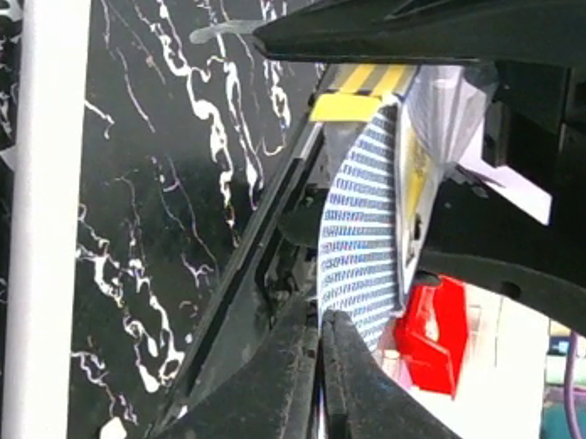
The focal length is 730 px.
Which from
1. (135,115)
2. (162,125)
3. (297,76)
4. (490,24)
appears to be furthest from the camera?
(297,76)

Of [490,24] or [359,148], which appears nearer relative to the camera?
[359,148]

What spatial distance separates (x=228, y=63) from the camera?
49.2 cm

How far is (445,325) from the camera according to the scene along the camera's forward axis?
1.071m

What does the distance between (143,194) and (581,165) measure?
0.817ft

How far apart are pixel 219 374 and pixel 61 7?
29.3 cm

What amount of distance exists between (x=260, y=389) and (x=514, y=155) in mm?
197

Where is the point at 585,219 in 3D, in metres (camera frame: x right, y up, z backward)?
(0.095, 0.000, -0.232)

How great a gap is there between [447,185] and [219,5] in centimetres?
26.7

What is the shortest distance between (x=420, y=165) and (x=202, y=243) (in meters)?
0.266

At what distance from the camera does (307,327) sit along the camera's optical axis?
0.124 meters

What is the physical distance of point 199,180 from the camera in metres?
0.467

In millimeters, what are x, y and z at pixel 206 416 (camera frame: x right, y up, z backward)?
(-10, -23, -86)

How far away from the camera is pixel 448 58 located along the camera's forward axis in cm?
19.7

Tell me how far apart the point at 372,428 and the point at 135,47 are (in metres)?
0.342

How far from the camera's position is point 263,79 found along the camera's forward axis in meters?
0.552

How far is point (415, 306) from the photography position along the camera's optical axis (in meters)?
0.996

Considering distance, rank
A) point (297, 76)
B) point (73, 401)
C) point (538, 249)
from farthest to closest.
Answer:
point (297, 76) → point (73, 401) → point (538, 249)

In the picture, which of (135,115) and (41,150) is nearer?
(41,150)

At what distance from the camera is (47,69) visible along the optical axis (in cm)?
29.4

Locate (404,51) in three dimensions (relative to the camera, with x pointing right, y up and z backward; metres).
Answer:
(0.031, 0.046, -0.200)

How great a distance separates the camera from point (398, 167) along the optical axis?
0.191m

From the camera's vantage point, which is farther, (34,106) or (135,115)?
(135,115)
